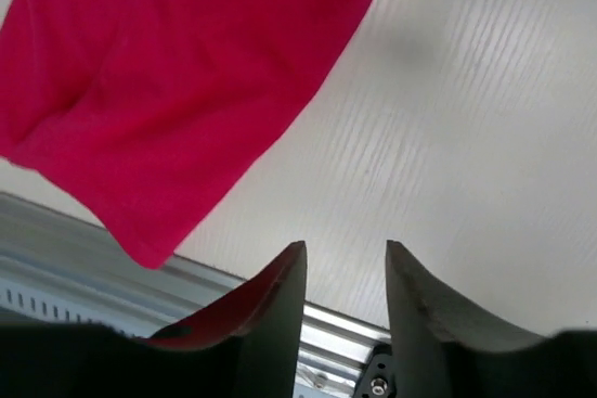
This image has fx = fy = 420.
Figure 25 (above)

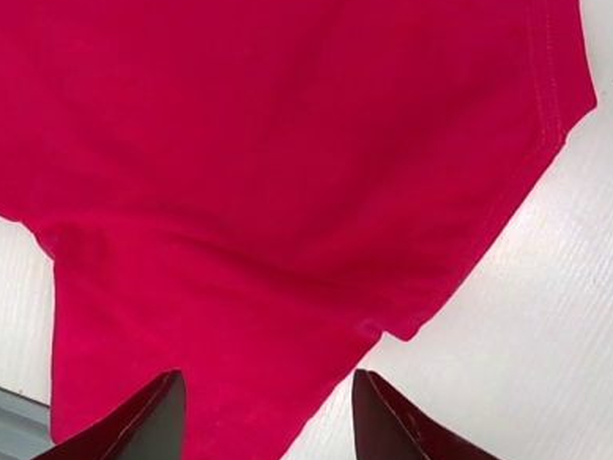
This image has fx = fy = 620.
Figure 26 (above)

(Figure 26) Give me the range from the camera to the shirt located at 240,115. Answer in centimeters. 30.7
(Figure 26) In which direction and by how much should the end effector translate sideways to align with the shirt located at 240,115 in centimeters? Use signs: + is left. 1.4
